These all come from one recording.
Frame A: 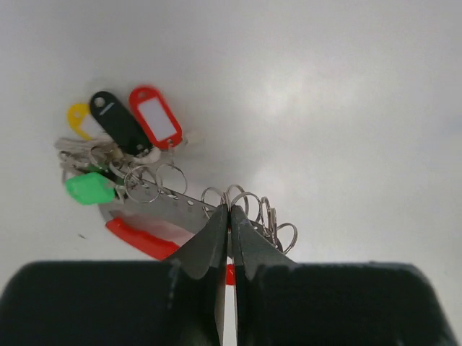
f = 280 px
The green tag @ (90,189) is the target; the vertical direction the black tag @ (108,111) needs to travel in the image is down.
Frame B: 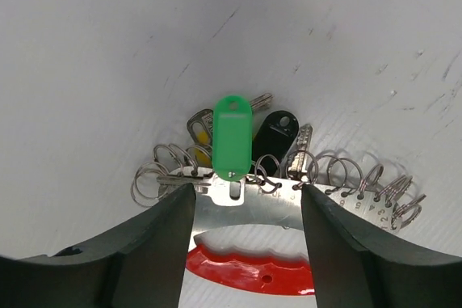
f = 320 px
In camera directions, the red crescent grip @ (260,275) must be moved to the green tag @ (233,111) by 1.6 centimetres to the left, 10.3 centimetres up and 3.3 centimetres back.
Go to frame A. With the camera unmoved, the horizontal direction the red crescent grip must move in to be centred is right.
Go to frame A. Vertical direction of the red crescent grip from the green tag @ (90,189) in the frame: down
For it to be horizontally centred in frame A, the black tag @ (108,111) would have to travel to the right.
